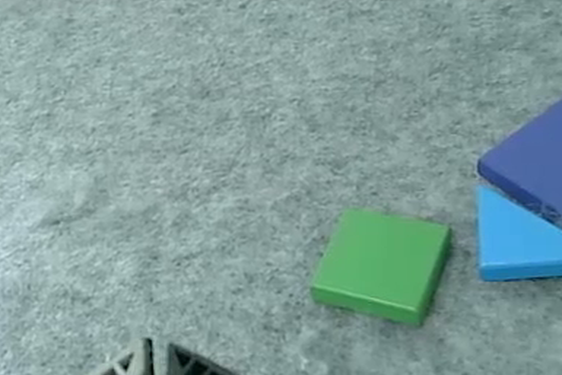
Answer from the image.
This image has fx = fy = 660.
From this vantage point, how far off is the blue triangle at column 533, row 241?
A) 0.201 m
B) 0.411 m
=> A
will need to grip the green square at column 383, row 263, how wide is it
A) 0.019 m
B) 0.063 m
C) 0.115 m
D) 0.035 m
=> D
